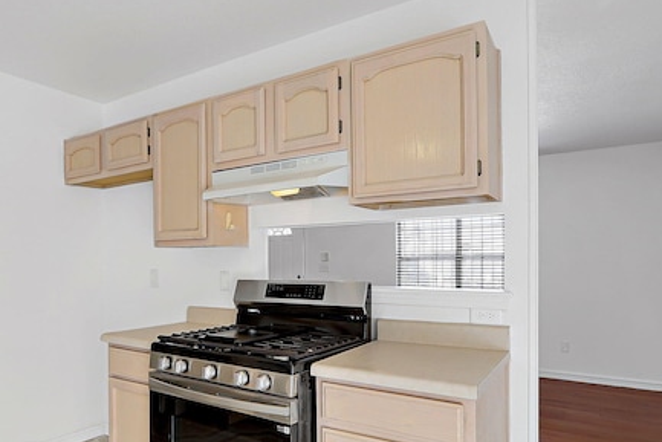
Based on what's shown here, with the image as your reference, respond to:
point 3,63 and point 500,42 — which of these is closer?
point 500,42

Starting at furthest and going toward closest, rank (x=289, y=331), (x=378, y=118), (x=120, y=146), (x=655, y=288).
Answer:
(x=655, y=288), (x=120, y=146), (x=289, y=331), (x=378, y=118)

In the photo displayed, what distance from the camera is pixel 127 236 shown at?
3505 mm

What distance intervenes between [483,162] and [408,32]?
35.2 inches

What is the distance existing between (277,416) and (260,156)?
1.21 m

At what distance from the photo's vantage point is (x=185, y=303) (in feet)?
10.4

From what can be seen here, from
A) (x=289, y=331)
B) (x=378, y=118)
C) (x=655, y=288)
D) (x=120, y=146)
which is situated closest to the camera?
(x=378, y=118)

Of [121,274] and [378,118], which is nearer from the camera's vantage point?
[378,118]

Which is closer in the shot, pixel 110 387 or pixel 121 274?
pixel 110 387

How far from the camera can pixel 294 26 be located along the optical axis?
2.68 m

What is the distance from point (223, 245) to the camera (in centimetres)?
272

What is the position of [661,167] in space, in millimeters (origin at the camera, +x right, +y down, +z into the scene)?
(3195, -501, 5447)

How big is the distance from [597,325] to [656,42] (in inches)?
134

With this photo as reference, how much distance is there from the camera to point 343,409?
175cm

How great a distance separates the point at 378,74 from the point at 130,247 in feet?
7.37

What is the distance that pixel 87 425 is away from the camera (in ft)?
11.1

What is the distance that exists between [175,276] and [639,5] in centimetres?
290

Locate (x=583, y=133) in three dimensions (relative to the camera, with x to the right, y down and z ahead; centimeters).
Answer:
(228, -78, 503)

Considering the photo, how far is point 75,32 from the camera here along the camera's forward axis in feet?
8.50

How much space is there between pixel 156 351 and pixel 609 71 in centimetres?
323

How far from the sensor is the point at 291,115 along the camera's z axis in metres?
2.35

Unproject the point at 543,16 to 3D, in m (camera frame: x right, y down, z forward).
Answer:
(1.03, -1.00, 2.73)

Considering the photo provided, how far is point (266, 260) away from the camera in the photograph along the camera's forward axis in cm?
288
